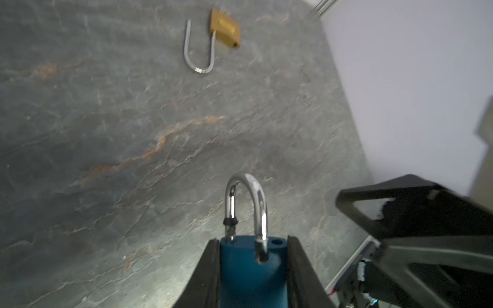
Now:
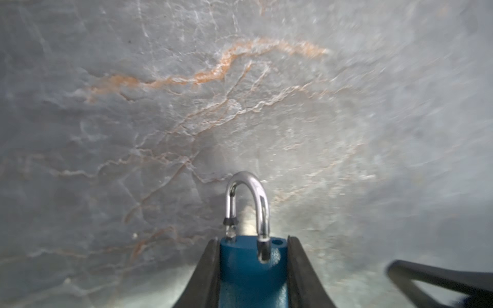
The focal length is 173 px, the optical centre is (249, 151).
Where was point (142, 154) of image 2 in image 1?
[120, 206]
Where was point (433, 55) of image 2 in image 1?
[289, 99]
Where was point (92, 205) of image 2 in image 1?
[93, 246]
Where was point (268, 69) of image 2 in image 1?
[189, 137]
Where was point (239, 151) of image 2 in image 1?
[181, 187]
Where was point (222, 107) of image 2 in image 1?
[165, 165]
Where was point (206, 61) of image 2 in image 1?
[150, 143]
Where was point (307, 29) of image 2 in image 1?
[207, 109]
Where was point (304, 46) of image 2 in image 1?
[208, 118]
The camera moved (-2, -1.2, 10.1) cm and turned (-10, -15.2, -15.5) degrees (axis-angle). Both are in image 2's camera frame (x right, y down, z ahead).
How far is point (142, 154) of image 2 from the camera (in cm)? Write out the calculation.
Same point in image 1: (120, 206)
Lens distortion: small
With the camera's turn undone = (120, 206) rotated by (10, 15.2, 15.5) degrees = (178, 144)
Parallax in x = 178 - 142 = 36 px
Pixels from centre = 178 - 249 = -71 px
Depth = (focal length × move right - pixels from centre × move ahead) / parallax = (173 × (-2) - (-71) × 10.1) / 36 = (-346 - (-717.1)) / 36 = 371.1 / 36 = 10.3 cm
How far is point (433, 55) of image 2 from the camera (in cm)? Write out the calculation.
Same point in image 1: (289, 99)
Lens distortion: small, but non-square pixels can throw off triangulation
Estimated depth ≈ 22.4 cm
